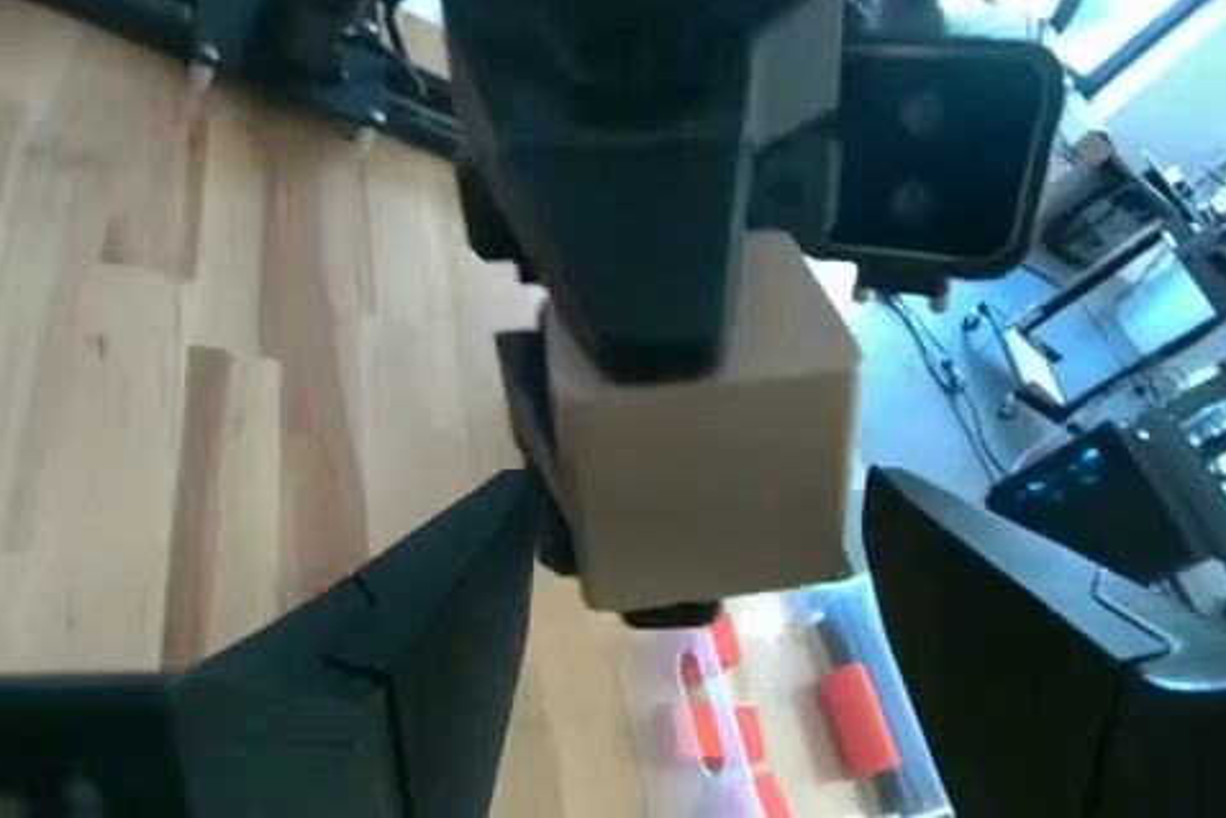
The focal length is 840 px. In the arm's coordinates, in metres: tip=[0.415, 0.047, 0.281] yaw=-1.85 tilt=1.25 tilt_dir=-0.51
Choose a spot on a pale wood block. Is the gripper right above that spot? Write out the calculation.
Pale wood block: at (704, 457)
Going straight down, the gripper lands: below the picture
Gap right in the picture ≈ -0.013 m
Gap up in the picture ≈ -0.008 m (measured in the arm's xy plane; from this camera angle, the point appears above the landing spot)
Picture right, in the arm's axes = (cos(yaw), sin(yaw)) = (cos(-1.85), sin(-1.85)) = (-0.276, -0.961)
Picture up, in the arm's axes = (-sin(yaw), cos(yaw)) = (0.961, -0.276)
Move = gap right * picture right + gap up * picture up = -0.013 * (-0.276, -0.961) + (-0.008) * (0.961, -0.276) = (-0.004, 0.015) m
Target = tip + move = (0.415, 0.047) + (-0.004, 0.015) = (0.411, 0.062) m
Length of the move = sqrt((-0.004)^2 + 0.015^2) = 0.016 m
Lined up (within 0.02 m)? 0.016 < 0.02, so yes
